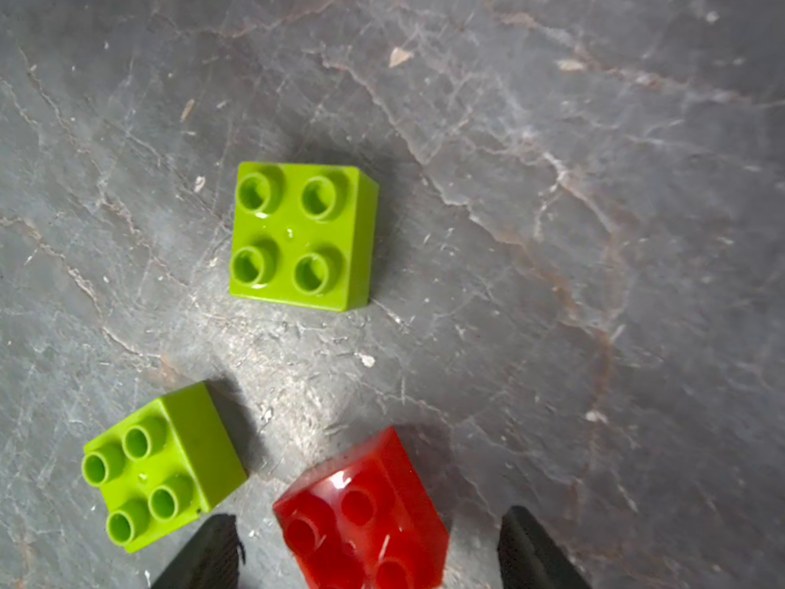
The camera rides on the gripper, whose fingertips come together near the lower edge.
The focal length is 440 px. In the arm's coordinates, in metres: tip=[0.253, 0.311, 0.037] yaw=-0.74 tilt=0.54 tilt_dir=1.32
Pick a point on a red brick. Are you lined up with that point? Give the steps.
Red brick: at (359, 534)
Where the gripper would land: (372, 541)
Offset right in the image ≈ -0.003 m
Offset up in the image ≈ 0.001 m
Image right, in the arm's axes = (cos(yaw), sin(yaw)) = (cos(-0.74), sin(-0.74)) = (0.738, -0.674)
Image up, in the arm's axes = (-sin(yaw), cos(yaw)) = (0.674, 0.738)
Move = offset right × image right + offset up × image up = -0.003 × (0.738, -0.674) + 0.001 × (0.674, 0.738) = (-0.002, 0.003) m
Goal = tip + move = (0.253, 0.311) + (-0.002, 0.003) = (0.251, 0.314) m
Length of the move = √((-0.002)² + 0.003²) = 0.004 m
Lined up (within 0.02 m)? 0.004 < 0.02, so yes
